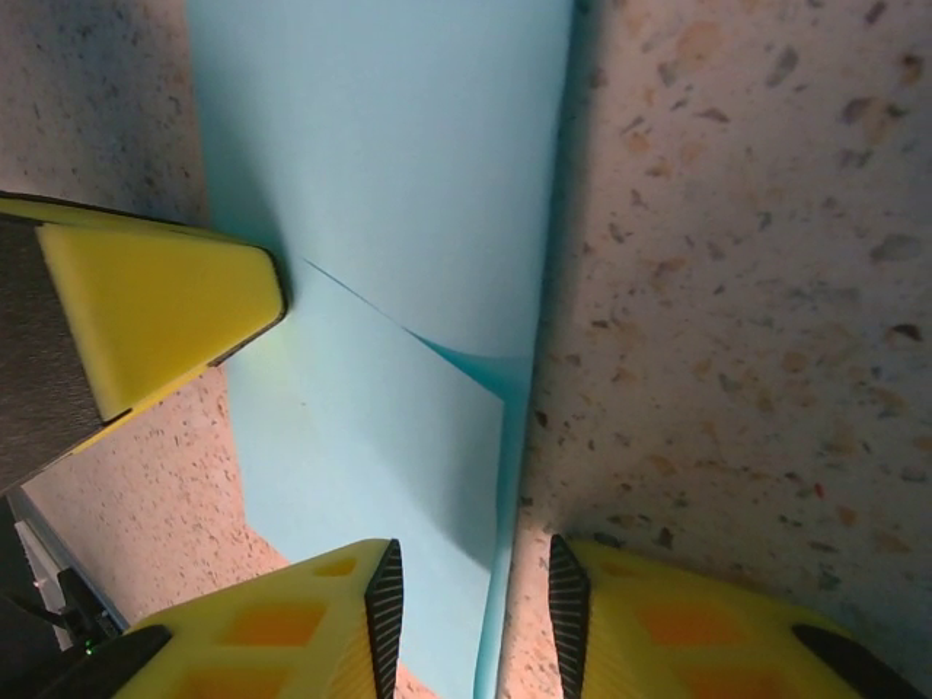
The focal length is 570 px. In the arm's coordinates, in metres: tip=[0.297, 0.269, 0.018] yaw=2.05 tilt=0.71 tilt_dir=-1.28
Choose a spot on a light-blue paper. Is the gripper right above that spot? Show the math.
Light-blue paper: at (380, 131)
Going straight down, the gripper lands at: (513, 536)
Offset right in the picture ≈ -0.027 m
Offset up in the picture ≈ 0.068 m
Picture right, in the arm's axes = (cos(yaw), sin(yaw)) = (cos(2.05), sin(2.05)) = (-0.461, 0.887)
Picture up, in the arm's axes = (-sin(yaw), cos(yaw)) = (-0.887, -0.461)
Move = offset right × picture right + offset up × picture up = -0.027 × (-0.461, 0.887) + 0.068 × (-0.887, -0.461) = (-0.048, -0.055) m
Target = tip + move = (0.297, 0.269) + (-0.048, -0.055) = (0.249, 0.214) m
Distance to move = √((-0.048)² + (-0.055)²) = 0.073 m
Lined up (within 0.02 m)? 0.073 ≥ 0.02, so no
